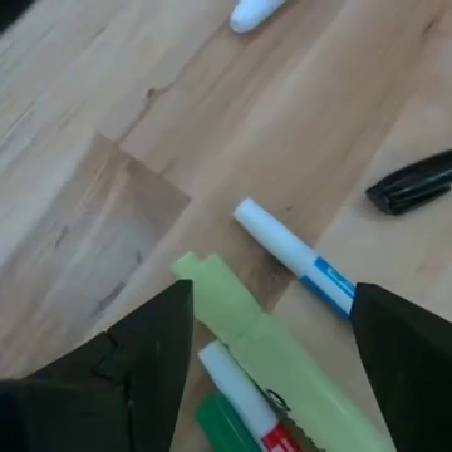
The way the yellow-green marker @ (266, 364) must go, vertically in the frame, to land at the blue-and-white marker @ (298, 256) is up.
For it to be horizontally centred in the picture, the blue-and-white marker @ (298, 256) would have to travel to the left.
